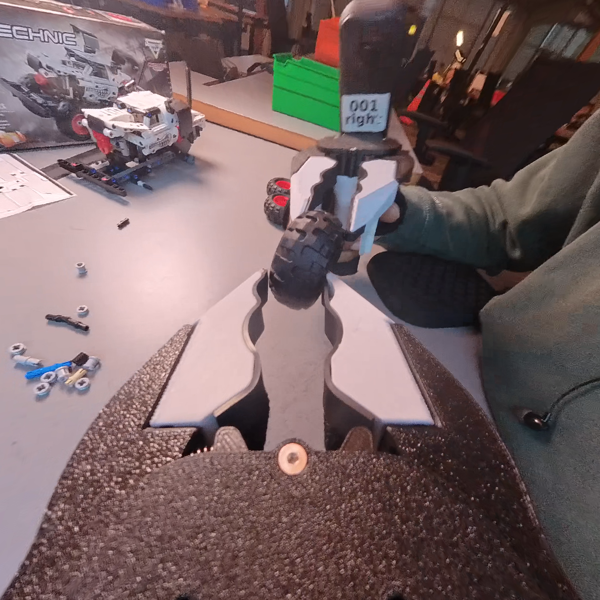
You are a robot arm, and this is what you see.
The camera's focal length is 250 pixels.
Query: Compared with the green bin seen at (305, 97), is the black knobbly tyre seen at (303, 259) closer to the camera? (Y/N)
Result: Y.
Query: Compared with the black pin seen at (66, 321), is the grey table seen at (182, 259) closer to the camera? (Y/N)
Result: N.
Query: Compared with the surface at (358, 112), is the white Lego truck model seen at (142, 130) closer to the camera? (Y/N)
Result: N.
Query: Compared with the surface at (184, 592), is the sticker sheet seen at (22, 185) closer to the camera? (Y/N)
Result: N.
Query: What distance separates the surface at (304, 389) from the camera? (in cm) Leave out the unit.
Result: 21.2
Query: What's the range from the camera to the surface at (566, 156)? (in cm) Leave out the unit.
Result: 27.4
